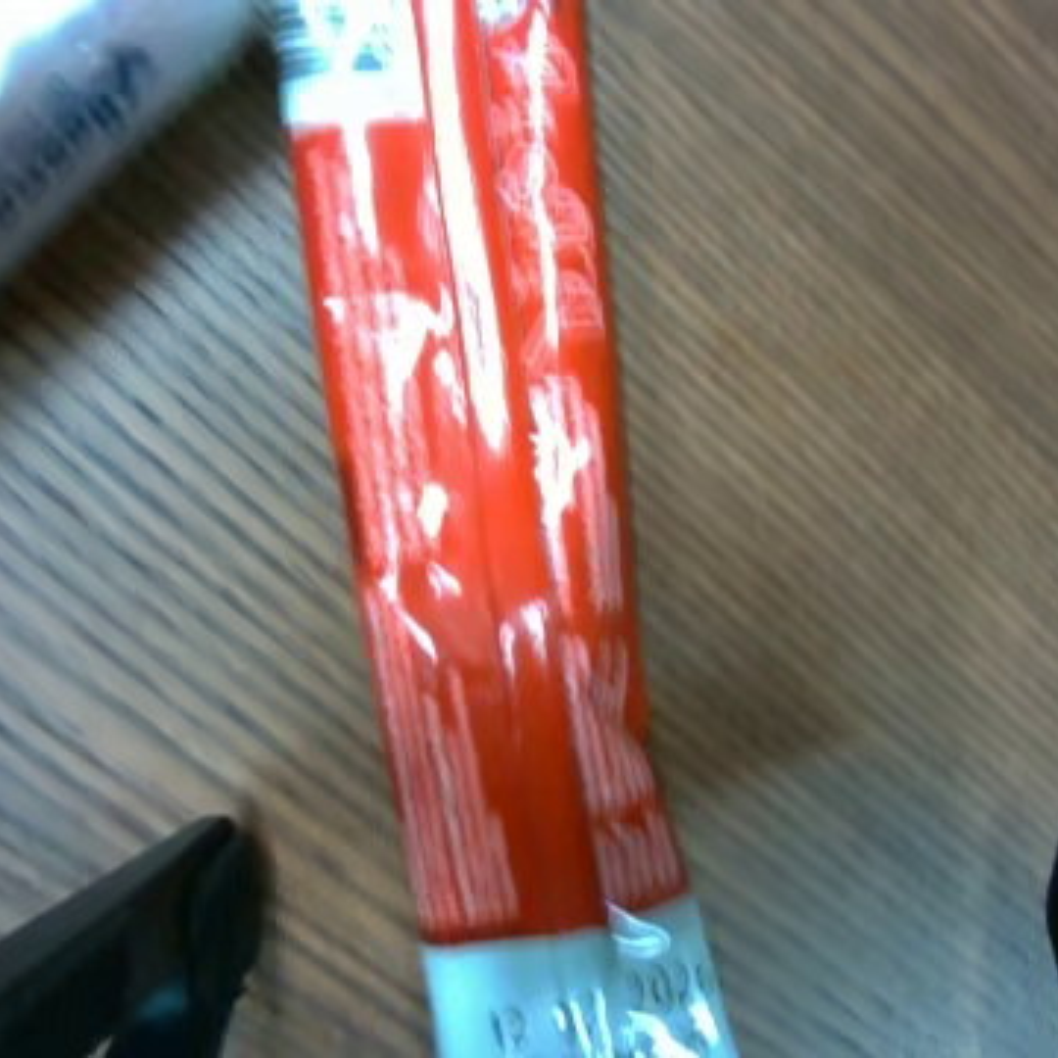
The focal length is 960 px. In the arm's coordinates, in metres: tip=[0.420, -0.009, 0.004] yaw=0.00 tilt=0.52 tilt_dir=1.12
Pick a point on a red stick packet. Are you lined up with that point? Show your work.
Red stick packet: at (439, 121)
Going straight down, the gripper lands at: (632, 849)
Error right in the picture ≈ -0.021 m
Error up in the picture ≈ 0.073 m
Picture right, in the arm's axes = (cos(yaw), sin(yaw)) = (cos(0.00), sin(0.00)) = (1.000, 0.000)
Picture up, in the arm's axes = (-sin(yaw), cos(yaw)) = (0.000, 1.000)
Move = error right · picture right + error up · picture up = -0.021 · (1.000, 0.000) + 0.073 · (0.000, 1.000) = (-0.021, 0.073) m
Target = tip + move = (0.420, -0.009) + (-0.021, 0.073) = (0.399, 0.064) m
Length of the move = √((-0.021)² + 0.073²) = 0.076 m
Lined up (within 0.02 m)? 0.076 ≥ 0.02, so no
